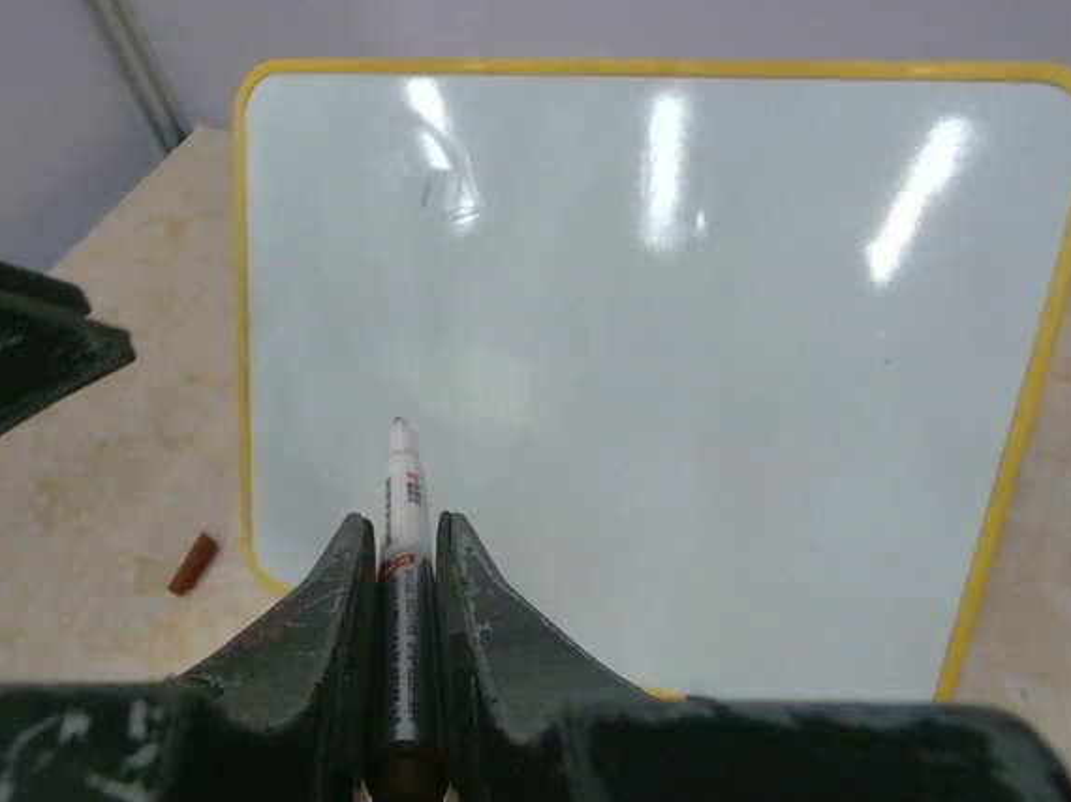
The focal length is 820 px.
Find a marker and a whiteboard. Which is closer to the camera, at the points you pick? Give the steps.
Marker: at (408, 778), depth ≈ 9.2 cm
Whiteboard: at (684, 280), depth ≈ 33.0 cm
Depths: 9.2 < 33.0
Answer: marker
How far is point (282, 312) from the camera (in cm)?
40.8
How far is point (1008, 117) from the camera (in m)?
0.272
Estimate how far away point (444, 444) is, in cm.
39.7
